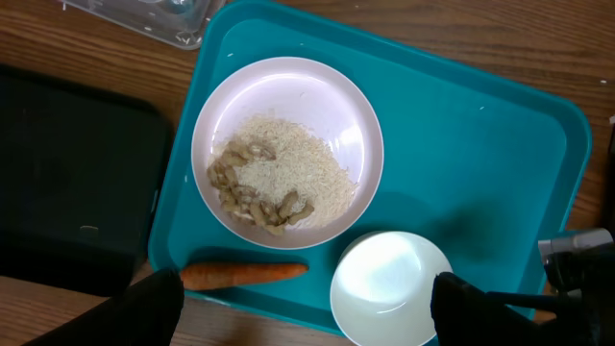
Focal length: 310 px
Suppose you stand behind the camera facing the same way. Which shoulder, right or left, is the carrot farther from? right
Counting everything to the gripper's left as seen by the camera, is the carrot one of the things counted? yes
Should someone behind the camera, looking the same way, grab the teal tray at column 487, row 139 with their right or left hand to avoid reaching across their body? right
